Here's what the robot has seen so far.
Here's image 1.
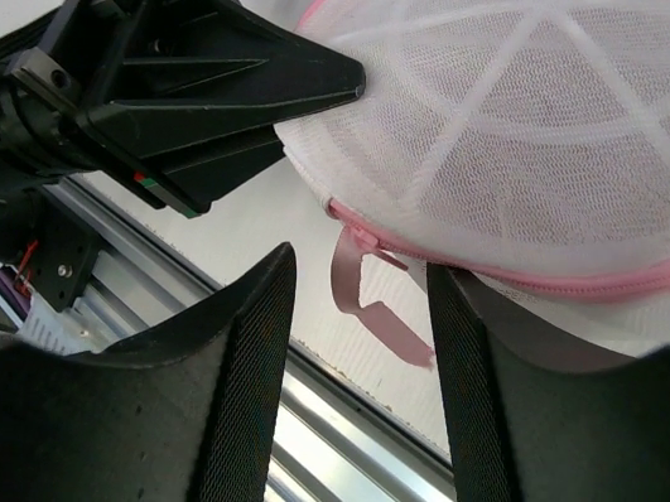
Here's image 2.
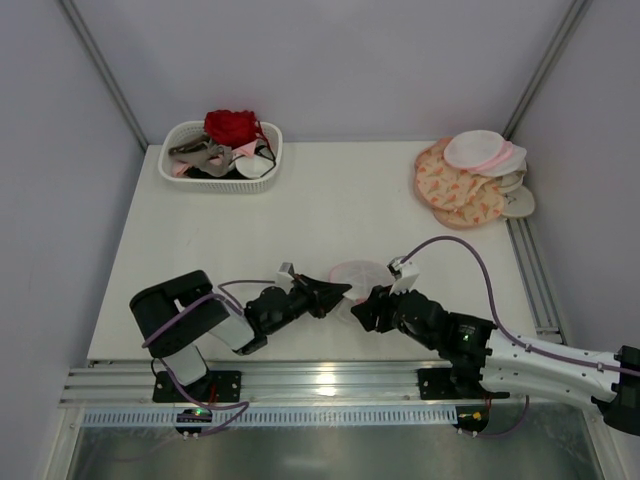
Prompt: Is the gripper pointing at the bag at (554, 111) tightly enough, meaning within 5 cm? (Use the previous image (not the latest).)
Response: no

